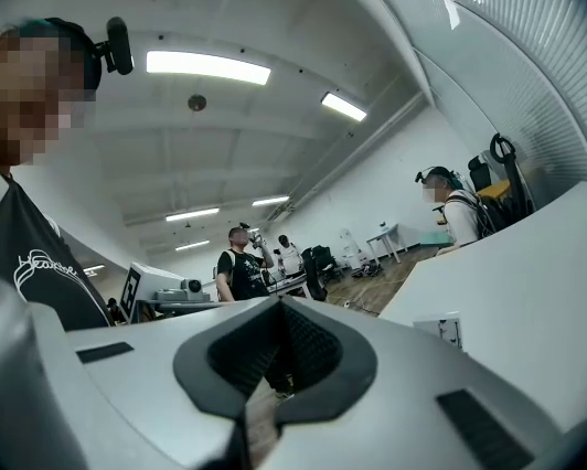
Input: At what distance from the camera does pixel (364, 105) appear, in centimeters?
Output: Looking through the camera, pixel (364, 105) is about 332.2 centimeters away.
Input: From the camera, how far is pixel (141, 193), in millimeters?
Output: In camera coordinates, pixel (141, 193) has a depth of 3153 millimeters.
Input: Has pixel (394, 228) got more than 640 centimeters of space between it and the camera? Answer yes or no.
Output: no
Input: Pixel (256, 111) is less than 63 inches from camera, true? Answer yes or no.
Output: no
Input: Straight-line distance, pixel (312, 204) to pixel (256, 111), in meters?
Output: Taking depth into account, pixel (312, 204) and pixel (256, 111) are 3.837 meters apart.
